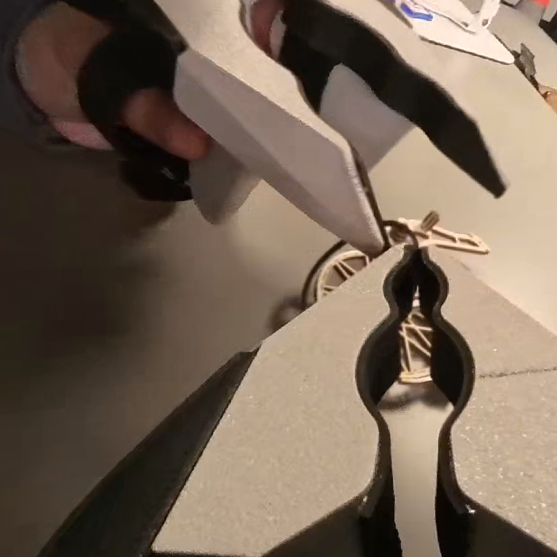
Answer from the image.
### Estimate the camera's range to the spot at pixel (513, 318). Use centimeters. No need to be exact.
10 cm

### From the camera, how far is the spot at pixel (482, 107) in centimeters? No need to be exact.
48 cm

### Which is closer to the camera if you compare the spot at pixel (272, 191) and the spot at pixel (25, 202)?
the spot at pixel (25, 202)

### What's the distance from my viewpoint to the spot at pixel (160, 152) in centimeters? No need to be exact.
20 cm

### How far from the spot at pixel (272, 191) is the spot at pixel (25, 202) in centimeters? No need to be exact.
10 cm

